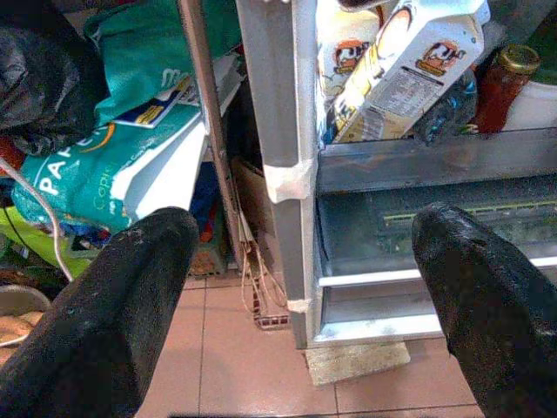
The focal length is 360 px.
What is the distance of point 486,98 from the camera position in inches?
15.38

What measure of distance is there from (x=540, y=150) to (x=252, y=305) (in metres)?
0.613

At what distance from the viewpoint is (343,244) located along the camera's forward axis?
1.589 feet

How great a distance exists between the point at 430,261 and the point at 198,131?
1.378 ft

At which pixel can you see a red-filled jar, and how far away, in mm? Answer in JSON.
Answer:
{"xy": [504, 83], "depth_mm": 367}

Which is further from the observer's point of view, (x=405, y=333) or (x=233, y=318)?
(x=233, y=318)

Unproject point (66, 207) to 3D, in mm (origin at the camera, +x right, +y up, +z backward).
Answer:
(-269, 3, -447)

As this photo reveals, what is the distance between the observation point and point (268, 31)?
6.39 inches

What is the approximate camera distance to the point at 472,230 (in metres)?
0.081

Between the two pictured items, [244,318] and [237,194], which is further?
[244,318]

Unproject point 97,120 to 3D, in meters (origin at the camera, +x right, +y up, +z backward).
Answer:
(-0.243, 0.120, -0.474)

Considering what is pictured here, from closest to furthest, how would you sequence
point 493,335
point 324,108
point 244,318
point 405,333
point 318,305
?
point 493,335, point 324,108, point 318,305, point 405,333, point 244,318

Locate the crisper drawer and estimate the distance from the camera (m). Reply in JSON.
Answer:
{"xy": [361, 235], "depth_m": 0.487}

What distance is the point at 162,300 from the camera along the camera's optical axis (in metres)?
0.076

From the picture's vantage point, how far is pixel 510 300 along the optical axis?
0.062 meters

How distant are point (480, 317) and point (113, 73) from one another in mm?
483

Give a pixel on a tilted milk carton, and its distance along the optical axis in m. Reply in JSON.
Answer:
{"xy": [409, 65], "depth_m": 0.332}

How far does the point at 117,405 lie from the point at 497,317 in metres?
0.070

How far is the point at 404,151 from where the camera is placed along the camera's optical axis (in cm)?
41.7

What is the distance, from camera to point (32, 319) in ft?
2.612
